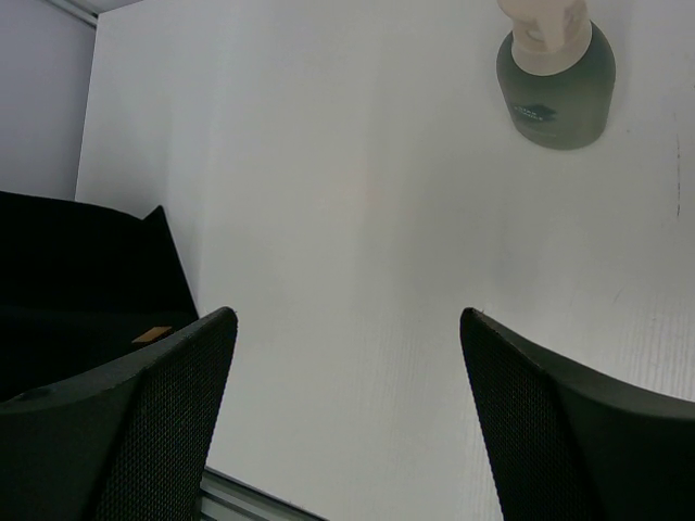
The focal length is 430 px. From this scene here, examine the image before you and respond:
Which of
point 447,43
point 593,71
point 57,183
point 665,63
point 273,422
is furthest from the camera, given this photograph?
point 57,183

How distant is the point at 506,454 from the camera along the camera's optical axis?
0.11 meters

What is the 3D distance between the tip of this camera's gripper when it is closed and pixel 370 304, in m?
0.33

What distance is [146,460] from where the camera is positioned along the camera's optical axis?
0.280ft

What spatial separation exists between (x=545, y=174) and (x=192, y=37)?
1.836 feet

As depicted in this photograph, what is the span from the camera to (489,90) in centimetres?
43.2

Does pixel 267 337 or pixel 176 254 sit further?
pixel 176 254

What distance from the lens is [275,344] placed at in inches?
21.13

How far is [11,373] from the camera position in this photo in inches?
17.88

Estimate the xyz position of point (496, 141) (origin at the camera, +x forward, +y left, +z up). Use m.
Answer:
(0.425, -0.145, 0.122)

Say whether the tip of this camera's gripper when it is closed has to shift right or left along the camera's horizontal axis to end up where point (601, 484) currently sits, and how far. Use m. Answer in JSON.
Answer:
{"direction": "right", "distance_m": 0.041}

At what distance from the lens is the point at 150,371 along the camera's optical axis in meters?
0.09

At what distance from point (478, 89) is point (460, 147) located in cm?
6.1

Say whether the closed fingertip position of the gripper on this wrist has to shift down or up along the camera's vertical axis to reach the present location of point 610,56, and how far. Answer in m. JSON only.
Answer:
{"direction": "up", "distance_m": 0.157}

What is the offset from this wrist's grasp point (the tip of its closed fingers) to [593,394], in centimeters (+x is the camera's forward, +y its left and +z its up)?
(-7.4, -4.4, -0.7)

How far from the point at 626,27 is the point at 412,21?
8.41 inches

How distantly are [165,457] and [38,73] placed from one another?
882mm

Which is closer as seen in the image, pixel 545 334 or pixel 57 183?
pixel 545 334

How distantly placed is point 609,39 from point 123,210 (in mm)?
701

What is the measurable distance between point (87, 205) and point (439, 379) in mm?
485

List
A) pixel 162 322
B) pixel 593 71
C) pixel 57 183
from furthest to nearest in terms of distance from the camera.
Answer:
pixel 57 183, pixel 162 322, pixel 593 71

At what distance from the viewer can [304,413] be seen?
510 mm

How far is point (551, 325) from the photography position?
1.285ft

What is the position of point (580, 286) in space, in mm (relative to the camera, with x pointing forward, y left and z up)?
(383, -207, -21)

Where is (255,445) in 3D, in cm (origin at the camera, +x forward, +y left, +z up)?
(54.2, 12.4, -23.4)

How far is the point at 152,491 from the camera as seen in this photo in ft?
0.29

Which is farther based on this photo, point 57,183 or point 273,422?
point 57,183
